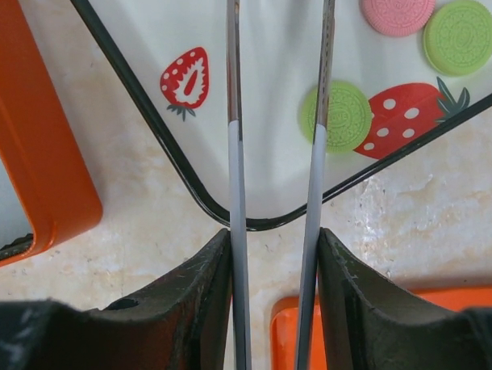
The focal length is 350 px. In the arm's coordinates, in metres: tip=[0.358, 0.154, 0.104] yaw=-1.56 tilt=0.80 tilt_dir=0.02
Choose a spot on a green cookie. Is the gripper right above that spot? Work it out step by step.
Green cookie: pixel (460, 31)
Going straight down, the gripper lands at: (280, 212)
Error right in the image ≈ 0.110 m
Error up in the image ≈ 0.111 m
Image right, in the arm's axes = (cos(yaw), sin(yaw)) = (cos(-1.56), sin(-1.56)) = (0.011, -1.000)
Image up, in the arm's axes = (-sin(yaw), cos(yaw)) = (1.000, 0.011)
Move = error right × image right + error up × image up = 0.110 × (0.011, -1.000) + 0.111 × (1.000, 0.011) = (0.112, -0.109) m
Target = tip + move = (0.358, 0.154) + (0.112, -0.109) = (0.470, 0.045) m
Distance to move = √(0.112² + (-0.109)²) = 0.156 m
Lined up (within 0.02 m)? 0.156 ≥ 0.02, so no
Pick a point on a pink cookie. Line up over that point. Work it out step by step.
Pink cookie: pixel (396, 10)
Going straight down, the gripper lands at: (280, 212)
Error right in the image ≈ 0.071 m
Error up in the image ≈ 0.124 m
Image right, in the arm's axes = (cos(yaw), sin(yaw)) = (cos(-1.56), sin(-1.56)) = (0.011, -1.000)
Image up, in the arm's axes = (-sin(yaw), cos(yaw)) = (1.000, 0.011)
Move = error right × image right + error up × image up = 0.071 × (0.011, -1.000) + 0.124 × (1.000, 0.011) = (0.125, -0.070) m
Target = tip + move = (0.358, 0.154) + (0.125, -0.070) = (0.483, 0.084) m
Distance to move = √(0.125² + (-0.070)²) = 0.143 m
Lined up before the move (within 0.02 m)? 0.143 ≥ 0.02, so no
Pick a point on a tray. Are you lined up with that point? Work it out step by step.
Tray: pixel (154, 27)
Going straight down, the gripper lands at: (280, 212)
Error right in the image ≈ -0.078 m
Error up in the image ≈ 0.115 m
Image right, in the arm's axes = (cos(yaw), sin(yaw)) = (cos(-1.56), sin(-1.56)) = (0.011, -1.000)
Image up, in the arm's axes = (-sin(yaw), cos(yaw)) = (1.000, 0.011)
Move = error right × image right + error up × image up = -0.078 × (0.011, -1.000) + 0.115 × (1.000, 0.011) = (0.114, 0.079) m
Target = tip + move = (0.358, 0.154) + (0.114, 0.079) = (0.472, 0.233) m
Distance to move = √(0.114² + 0.079²) = 0.139 m
Lined up (within 0.02 m)? 0.139 ≥ 0.02, so no
